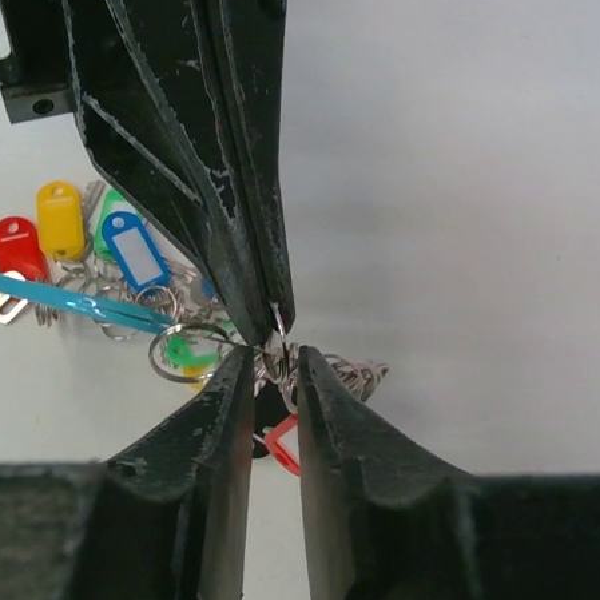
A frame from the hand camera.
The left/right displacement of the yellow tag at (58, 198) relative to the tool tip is 117 millimeters to the left.
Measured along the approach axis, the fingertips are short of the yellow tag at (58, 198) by 153 millimeters.
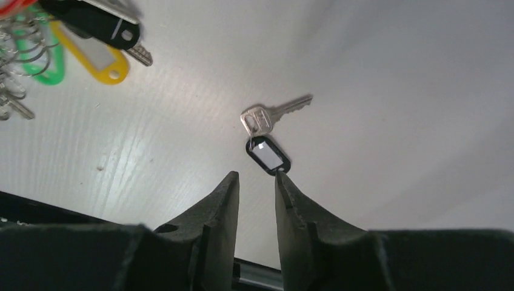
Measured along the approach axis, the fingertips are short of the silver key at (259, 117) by 57 millimeters.
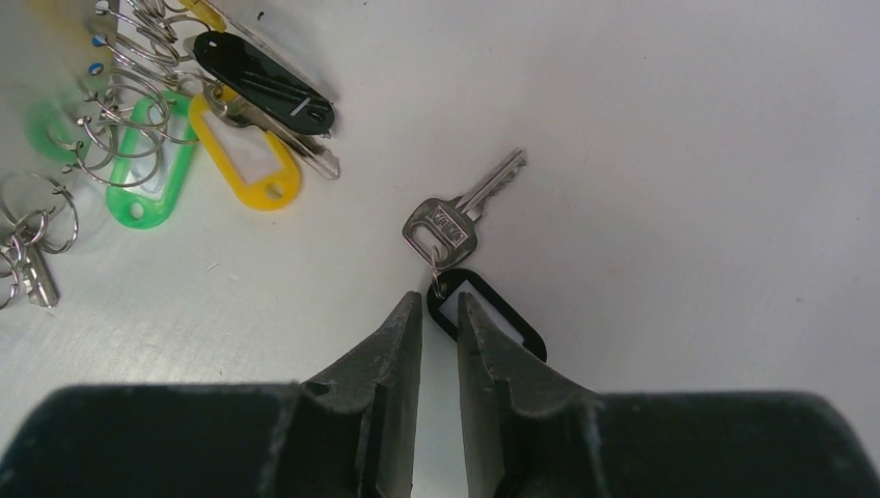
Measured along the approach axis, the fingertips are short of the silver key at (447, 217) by 27 millimeters.
